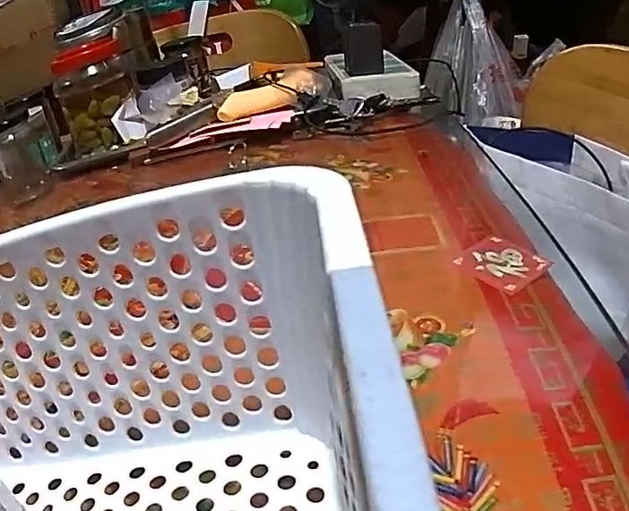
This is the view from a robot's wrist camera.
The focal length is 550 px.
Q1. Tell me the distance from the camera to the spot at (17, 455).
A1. 24.9 centimetres

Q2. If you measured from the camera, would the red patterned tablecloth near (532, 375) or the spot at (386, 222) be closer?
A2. The red patterned tablecloth near (532, 375)

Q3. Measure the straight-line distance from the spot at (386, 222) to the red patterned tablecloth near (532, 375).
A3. 19.9 centimetres

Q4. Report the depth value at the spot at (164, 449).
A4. 24.6 centimetres

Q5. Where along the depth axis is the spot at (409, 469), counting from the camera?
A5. 9.1 centimetres

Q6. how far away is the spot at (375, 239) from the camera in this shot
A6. 43.5 centimetres

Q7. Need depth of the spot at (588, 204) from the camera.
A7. 51.0 centimetres

